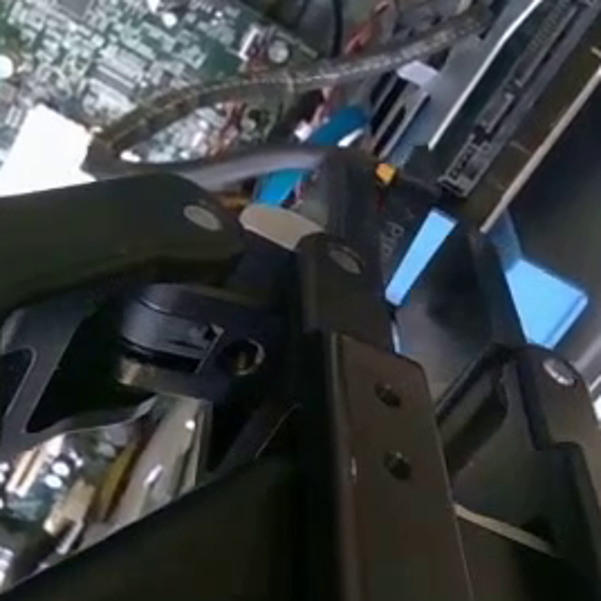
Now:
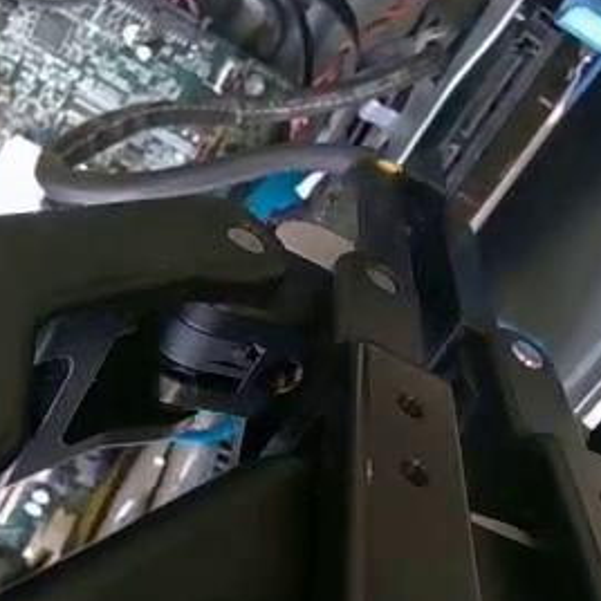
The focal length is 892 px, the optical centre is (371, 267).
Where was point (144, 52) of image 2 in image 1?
[169, 19]
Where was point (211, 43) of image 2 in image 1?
[236, 10]
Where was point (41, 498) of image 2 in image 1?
[61, 470]
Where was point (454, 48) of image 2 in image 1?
[497, 4]
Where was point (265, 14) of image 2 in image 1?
out of view
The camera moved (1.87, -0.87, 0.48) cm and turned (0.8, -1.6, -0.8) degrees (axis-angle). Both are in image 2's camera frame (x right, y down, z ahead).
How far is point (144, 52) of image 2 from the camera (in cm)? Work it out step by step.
Same point in image 1: (169, 19)
Lens distortion: small
With the camera's turn undone = (169, 19) rotated by (-0.8, 1.6, 0.8) degrees = (199, 31)
Shift in x = 199 - 144 = 55 px
Pixels from centre = 199 - 371 = -172 px
Depth = (focal length · move right - pixels from centre · move ahead) / shift = (892 · 1.87 - (-172) · 0.48) / 55 = (1668.04 - (-82.56)) / 55 = 1750.6 / 55 = 31.8 cm
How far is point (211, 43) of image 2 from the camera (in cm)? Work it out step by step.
Same point in image 1: (236, 10)
Lens distortion: small
With the camera's turn undone = (236, 10) rotated by (-0.8, 1.6, 0.8) degrees = (265, 23)
Shift in x = 265 - 211 = 54 px
Pixels from centre = 265 - 371 = -106 px
Depth = (focal length · move right - pixels from centre · move ahead) / shift = (892 · 1.87 - (-106) · 0.48) / 54 = (1668.04 - (-50.88)) / 54 = 1718.92 / 54 = 31.8 cm
